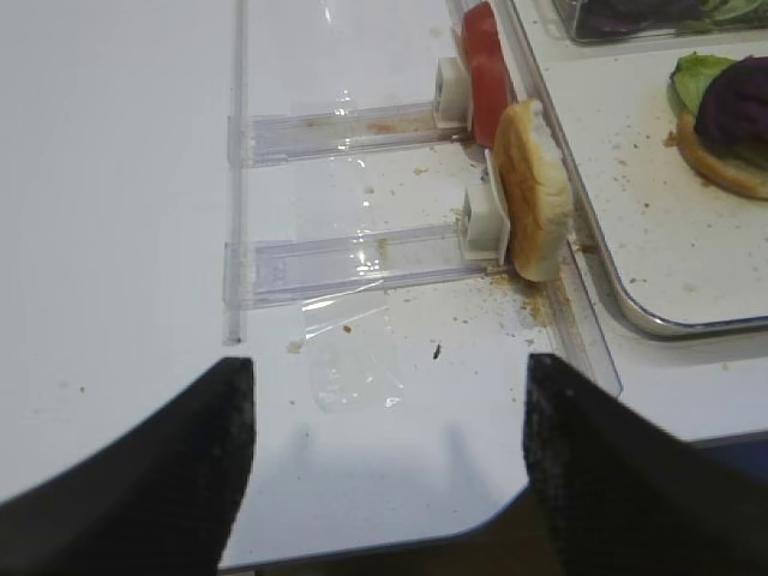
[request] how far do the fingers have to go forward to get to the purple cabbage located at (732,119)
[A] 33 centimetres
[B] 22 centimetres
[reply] B
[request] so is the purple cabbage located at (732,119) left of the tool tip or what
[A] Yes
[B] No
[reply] B
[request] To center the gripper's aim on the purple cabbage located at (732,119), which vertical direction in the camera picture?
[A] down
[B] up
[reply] B
